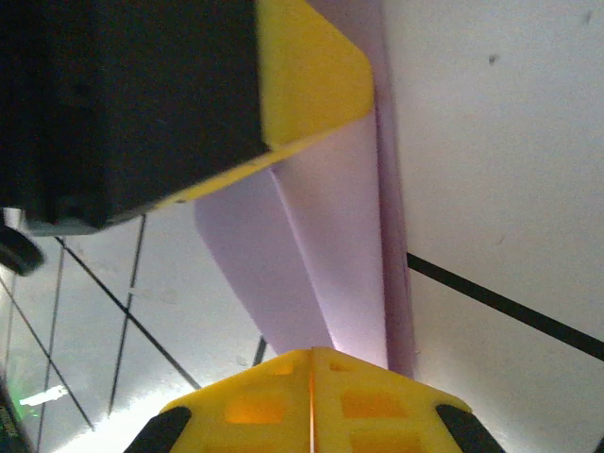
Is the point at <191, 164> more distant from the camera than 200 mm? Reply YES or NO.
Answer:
NO.
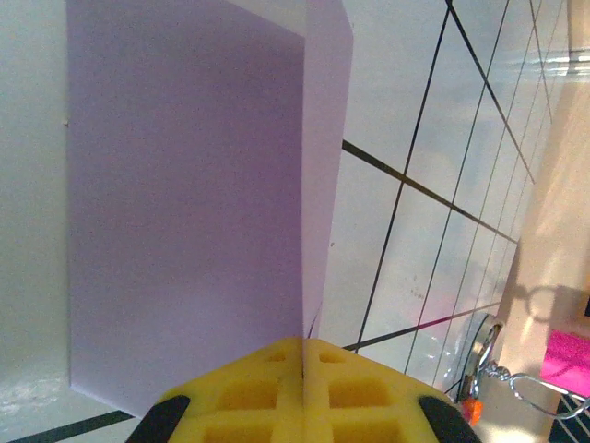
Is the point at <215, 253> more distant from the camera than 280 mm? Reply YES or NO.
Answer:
NO.
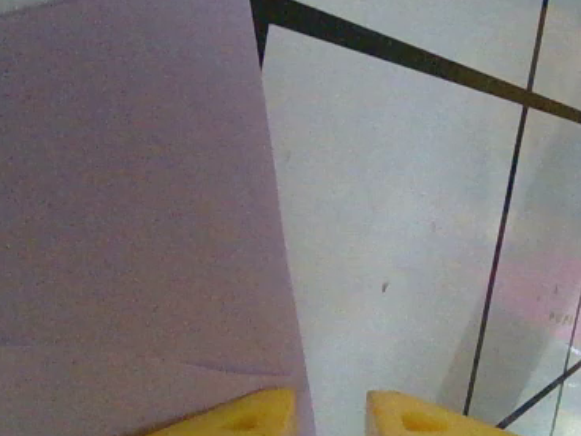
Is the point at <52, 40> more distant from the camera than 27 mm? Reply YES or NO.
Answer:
YES.
